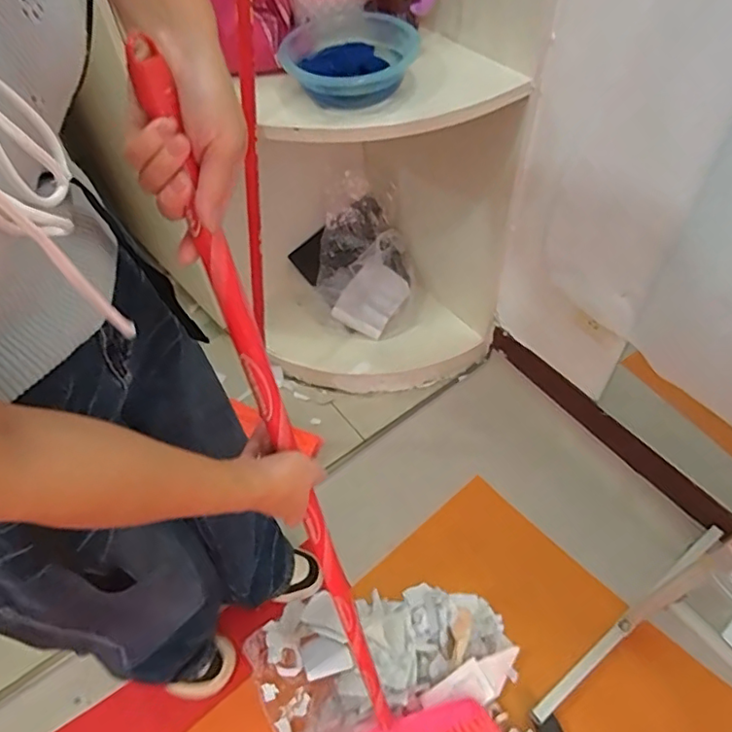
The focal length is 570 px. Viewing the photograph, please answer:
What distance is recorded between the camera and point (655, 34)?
739 mm

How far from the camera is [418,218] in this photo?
1319mm

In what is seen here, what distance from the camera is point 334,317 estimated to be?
135.8 centimetres

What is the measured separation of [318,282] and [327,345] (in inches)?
6.14

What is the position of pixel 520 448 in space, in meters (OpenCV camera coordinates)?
(0.344, 0.184, 1.271)

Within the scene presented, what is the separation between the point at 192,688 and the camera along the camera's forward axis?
980 mm

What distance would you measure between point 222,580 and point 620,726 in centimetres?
70.2

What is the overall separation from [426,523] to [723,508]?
0.549 meters

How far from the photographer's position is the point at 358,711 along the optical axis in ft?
2.905

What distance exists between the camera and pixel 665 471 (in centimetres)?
110.8

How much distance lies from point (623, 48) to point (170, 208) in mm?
707

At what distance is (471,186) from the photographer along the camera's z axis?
3.826 ft

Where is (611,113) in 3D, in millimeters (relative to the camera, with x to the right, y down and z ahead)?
(361, -372, 838)

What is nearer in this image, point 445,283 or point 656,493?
point 656,493

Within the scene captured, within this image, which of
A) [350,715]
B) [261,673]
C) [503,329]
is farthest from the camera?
[503,329]

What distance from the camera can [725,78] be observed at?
70.8cm

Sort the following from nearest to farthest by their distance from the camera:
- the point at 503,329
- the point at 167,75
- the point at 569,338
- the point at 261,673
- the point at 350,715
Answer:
the point at 167,75 < the point at 350,715 < the point at 261,673 < the point at 569,338 < the point at 503,329

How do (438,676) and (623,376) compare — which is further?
(623,376)

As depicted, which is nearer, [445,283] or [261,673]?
[261,673]

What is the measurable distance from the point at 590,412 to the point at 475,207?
491 millimetres

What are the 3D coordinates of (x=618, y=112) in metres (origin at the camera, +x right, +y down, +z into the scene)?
(0.368, -0.369, 0.829)

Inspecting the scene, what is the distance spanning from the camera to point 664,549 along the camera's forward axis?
3.603ft

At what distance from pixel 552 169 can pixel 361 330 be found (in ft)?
1.842
